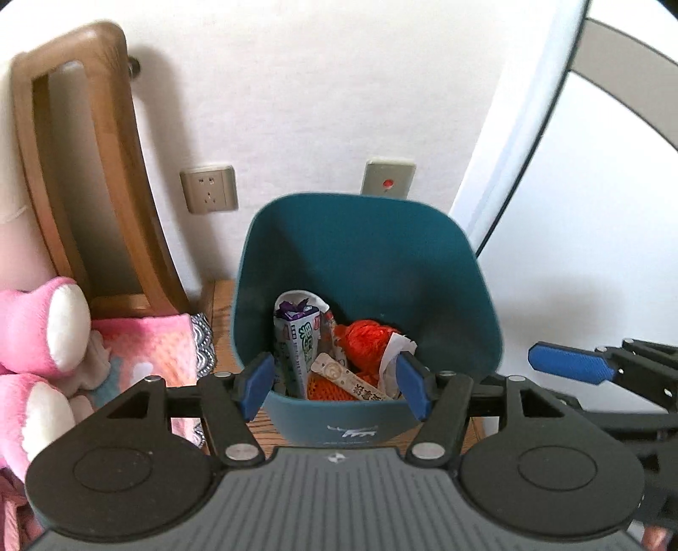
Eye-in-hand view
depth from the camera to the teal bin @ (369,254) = 14.1 in.
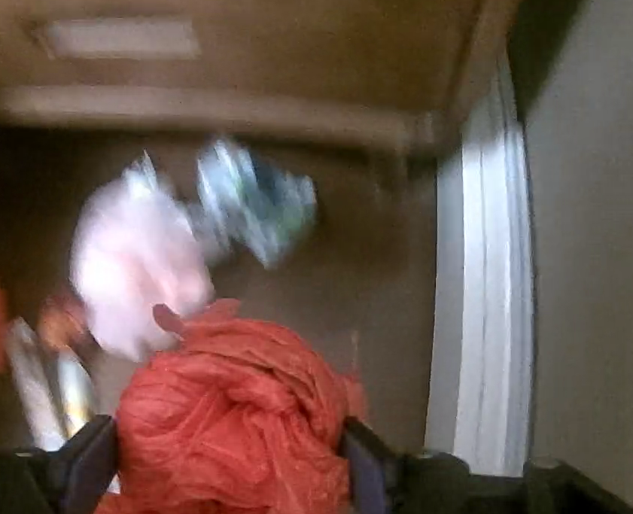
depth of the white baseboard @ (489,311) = 14.5 in.
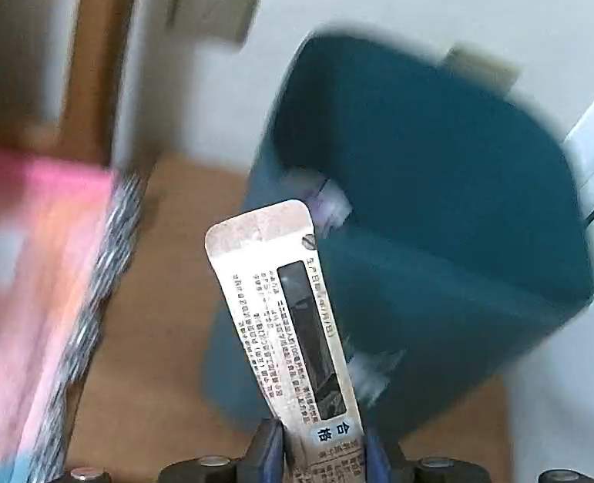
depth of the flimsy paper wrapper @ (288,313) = 5.2 in.
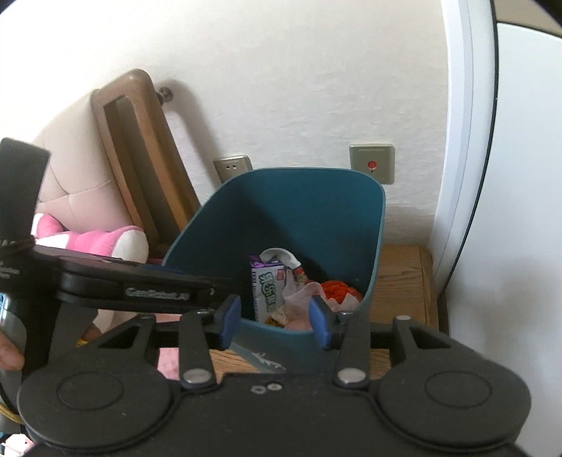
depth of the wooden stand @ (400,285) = 17.8 in.
